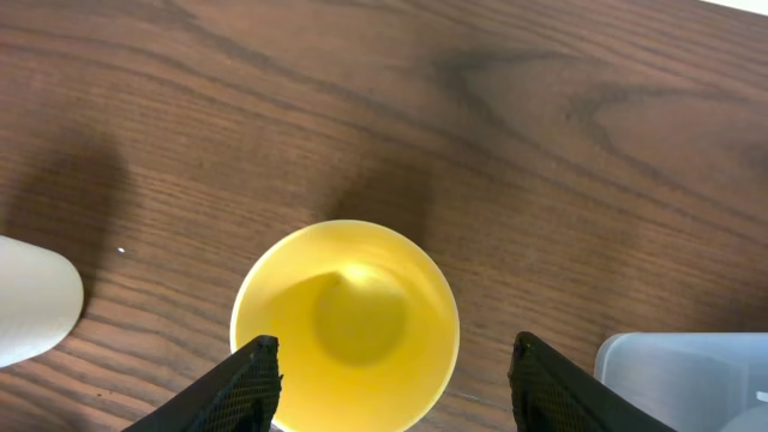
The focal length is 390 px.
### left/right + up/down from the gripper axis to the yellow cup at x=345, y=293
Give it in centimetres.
2.2cm to the left; 6.0cm down.

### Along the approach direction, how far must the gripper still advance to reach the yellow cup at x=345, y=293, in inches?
4.1in.

